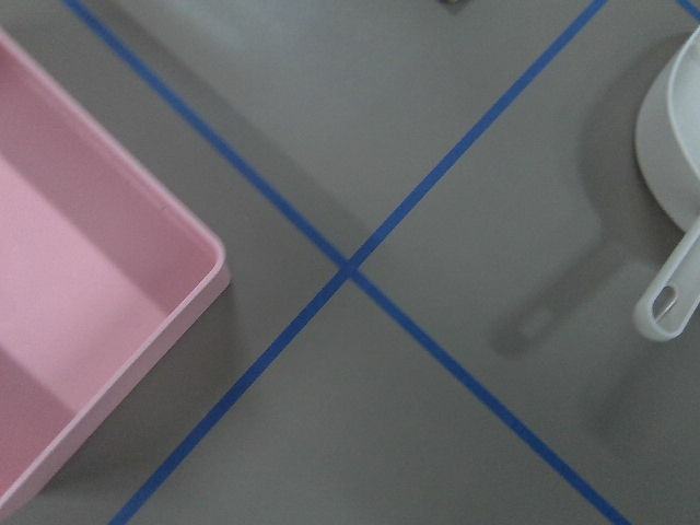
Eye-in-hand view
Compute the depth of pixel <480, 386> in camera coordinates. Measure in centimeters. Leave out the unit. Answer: 41.3
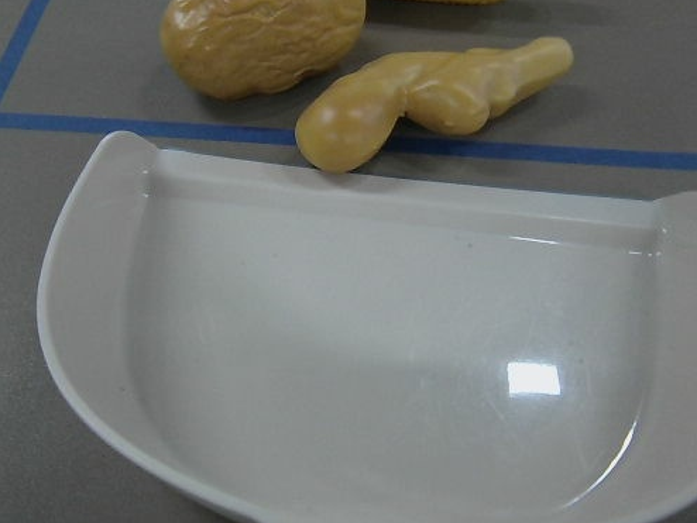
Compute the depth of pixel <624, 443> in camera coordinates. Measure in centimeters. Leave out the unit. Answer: 22.2
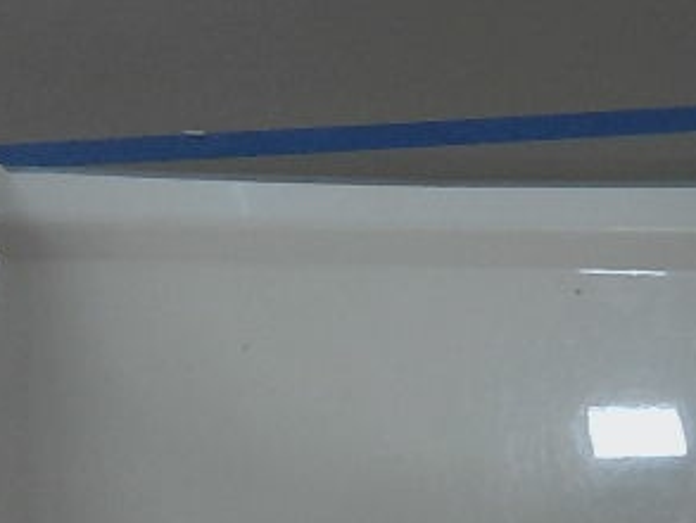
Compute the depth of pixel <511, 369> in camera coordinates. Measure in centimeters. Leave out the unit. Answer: 26.1
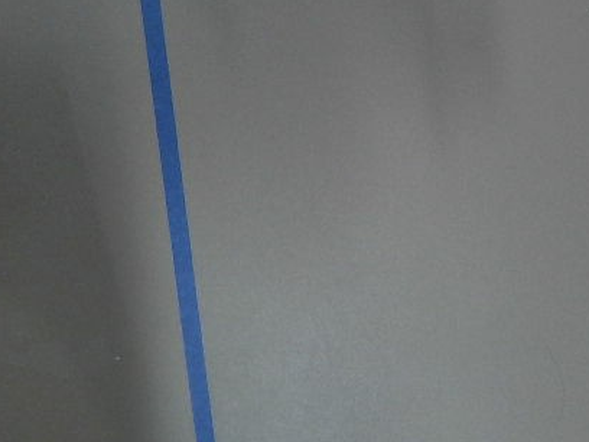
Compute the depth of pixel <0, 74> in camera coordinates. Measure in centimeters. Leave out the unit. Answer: 34.5
